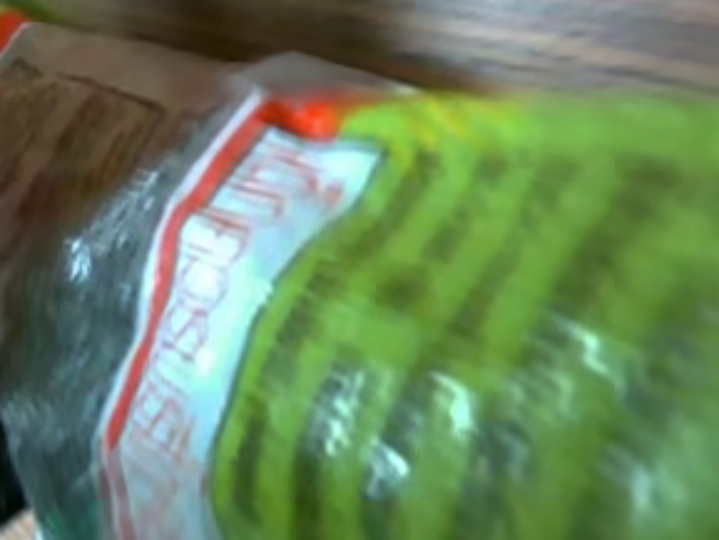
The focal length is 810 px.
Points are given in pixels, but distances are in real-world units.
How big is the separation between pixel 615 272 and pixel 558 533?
0.070 feet

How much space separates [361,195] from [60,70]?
0.05 meters

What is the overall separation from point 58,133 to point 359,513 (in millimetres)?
58

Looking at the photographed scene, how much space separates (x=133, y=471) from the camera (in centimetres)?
8.2

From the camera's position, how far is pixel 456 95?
3.24 inches

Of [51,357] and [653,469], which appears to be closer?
[653,469]

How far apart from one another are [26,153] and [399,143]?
0.159 feet

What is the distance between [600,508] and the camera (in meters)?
0.07

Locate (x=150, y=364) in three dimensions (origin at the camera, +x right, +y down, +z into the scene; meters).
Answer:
(-0.022, 0.010, 0.082)

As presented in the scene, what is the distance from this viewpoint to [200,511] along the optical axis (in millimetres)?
79

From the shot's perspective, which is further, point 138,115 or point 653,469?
point 138,115

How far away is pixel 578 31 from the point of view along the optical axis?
0.07 m

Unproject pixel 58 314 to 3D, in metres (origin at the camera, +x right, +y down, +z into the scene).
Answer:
(-0.035, 0.005, 0.089)

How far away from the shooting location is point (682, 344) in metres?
0.07

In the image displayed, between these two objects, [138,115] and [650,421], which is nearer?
[650,421]

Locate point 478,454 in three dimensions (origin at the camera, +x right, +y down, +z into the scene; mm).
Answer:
(10, 15, 69)

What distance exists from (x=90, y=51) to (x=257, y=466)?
61 millimetres

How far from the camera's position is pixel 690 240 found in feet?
0.22

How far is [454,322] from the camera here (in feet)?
0.24

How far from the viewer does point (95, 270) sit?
8.7 centimetres

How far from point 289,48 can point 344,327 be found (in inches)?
1.44
